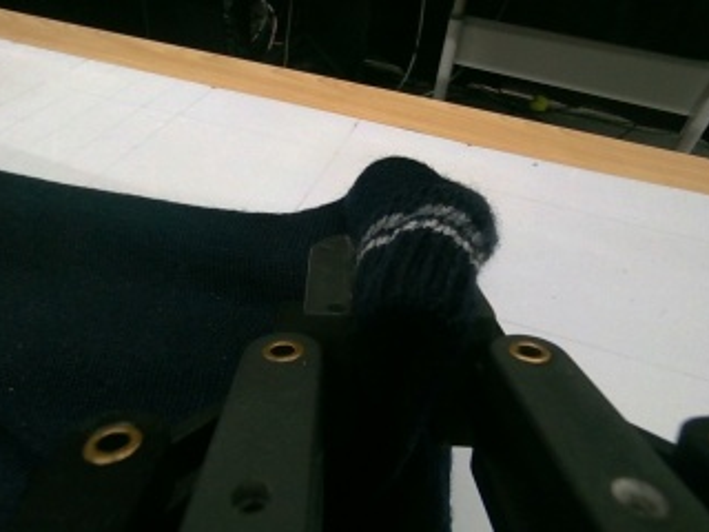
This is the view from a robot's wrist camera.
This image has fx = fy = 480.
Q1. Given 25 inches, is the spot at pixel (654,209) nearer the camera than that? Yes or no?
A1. yes

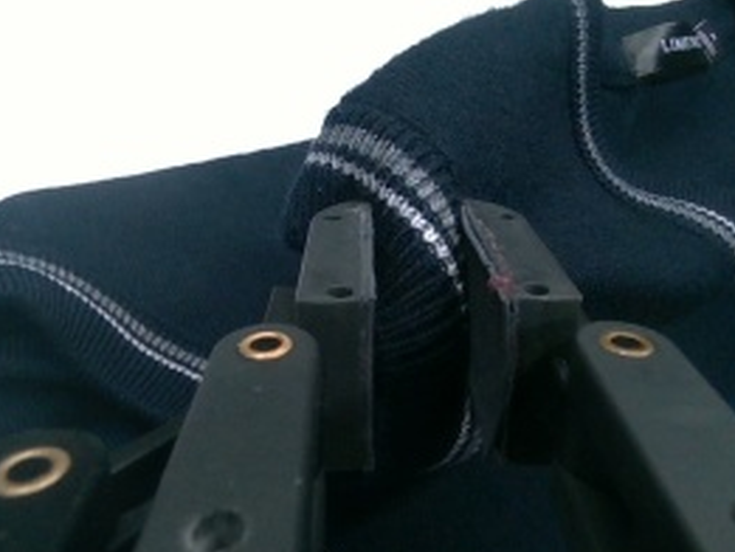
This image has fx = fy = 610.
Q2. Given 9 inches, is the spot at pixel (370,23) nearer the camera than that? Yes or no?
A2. no

